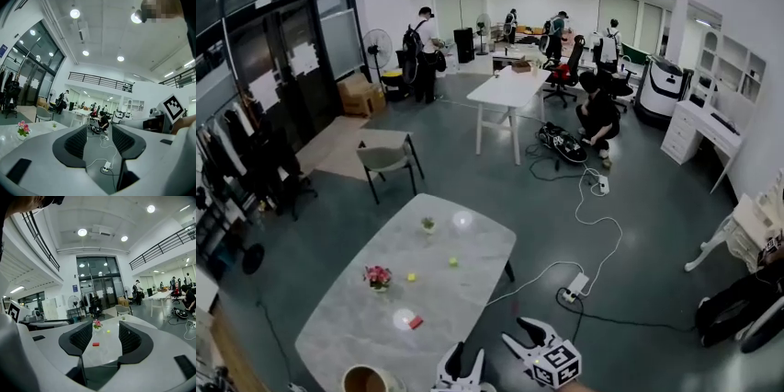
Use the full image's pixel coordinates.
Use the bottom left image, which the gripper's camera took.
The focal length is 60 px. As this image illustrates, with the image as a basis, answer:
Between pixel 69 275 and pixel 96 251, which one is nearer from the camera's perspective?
pixel 69 275

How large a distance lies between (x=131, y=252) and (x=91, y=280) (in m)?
4.667

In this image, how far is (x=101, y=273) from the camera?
4.508 meters

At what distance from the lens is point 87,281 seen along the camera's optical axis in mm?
4129

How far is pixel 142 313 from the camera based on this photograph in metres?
2.033

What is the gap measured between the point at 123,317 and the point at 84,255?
16.188 ft

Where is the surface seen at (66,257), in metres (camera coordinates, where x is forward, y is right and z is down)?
(3.638, -2.354, -2.632)

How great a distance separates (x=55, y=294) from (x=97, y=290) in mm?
2921

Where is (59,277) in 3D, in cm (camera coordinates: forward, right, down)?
(290.4, -219.1, -91.6)

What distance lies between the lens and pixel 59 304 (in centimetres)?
304.4

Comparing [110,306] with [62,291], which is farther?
[110,306]

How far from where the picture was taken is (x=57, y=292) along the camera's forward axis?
3343 mm

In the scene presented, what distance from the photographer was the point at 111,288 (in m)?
4.550

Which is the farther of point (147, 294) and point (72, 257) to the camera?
point (147, 294)

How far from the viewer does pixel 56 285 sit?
337.2 cm

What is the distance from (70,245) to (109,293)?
479.5cm

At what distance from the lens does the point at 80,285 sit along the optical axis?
3.980m

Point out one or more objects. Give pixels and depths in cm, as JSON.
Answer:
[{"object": "red block", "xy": [95, 344], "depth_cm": 44.3}, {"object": "yellow block", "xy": [108, 330], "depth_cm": 60.7}]
